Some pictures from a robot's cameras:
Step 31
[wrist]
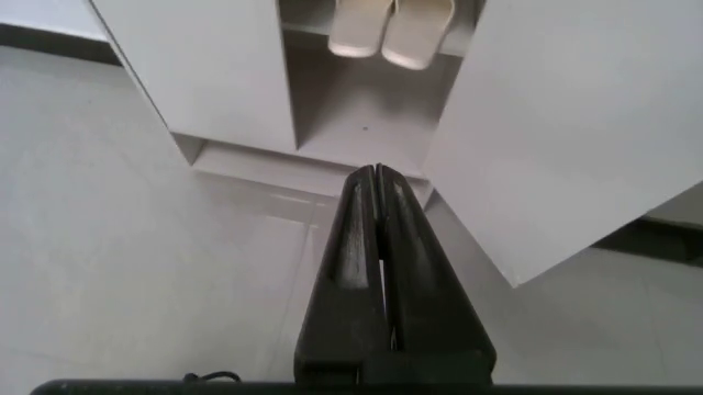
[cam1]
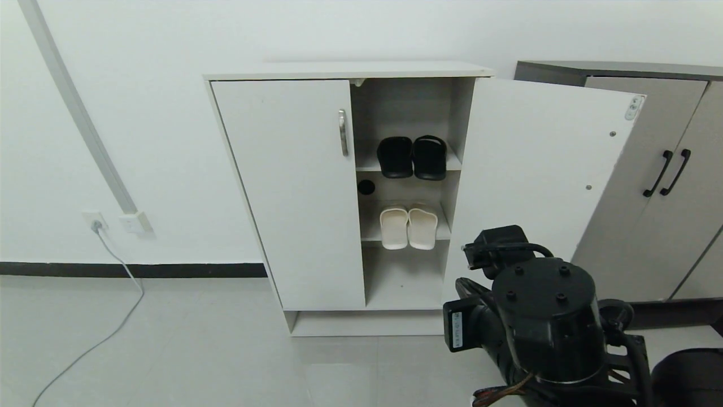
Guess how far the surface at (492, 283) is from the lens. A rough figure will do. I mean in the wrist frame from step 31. approx. 681 mm
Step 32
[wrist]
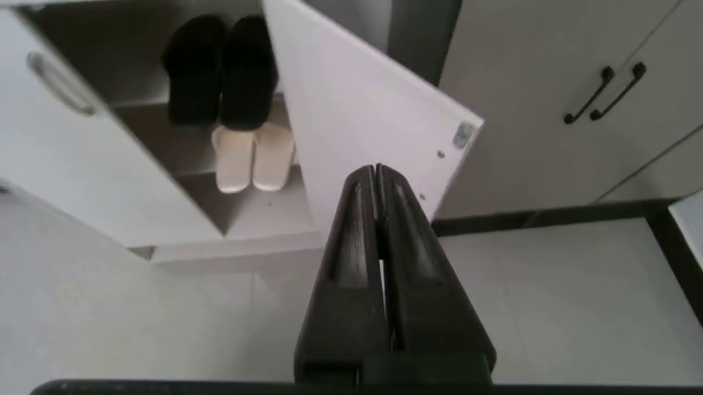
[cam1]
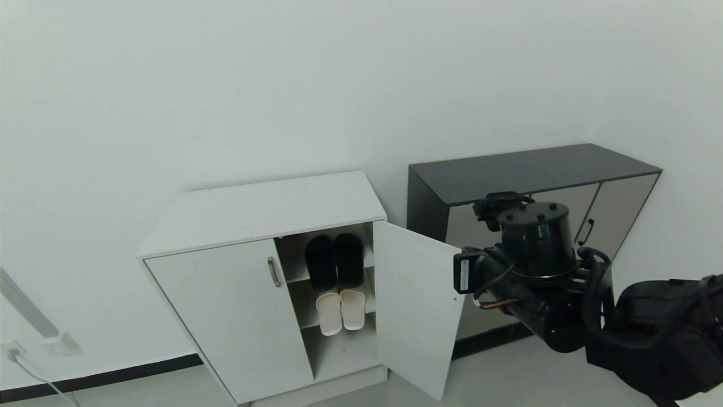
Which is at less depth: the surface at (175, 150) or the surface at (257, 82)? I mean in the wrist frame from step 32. the surface at (257, 82)
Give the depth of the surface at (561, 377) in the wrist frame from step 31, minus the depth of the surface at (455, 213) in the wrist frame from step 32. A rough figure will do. -398 mm
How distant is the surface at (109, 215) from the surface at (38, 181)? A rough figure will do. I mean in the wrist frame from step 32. approx. 183 mm
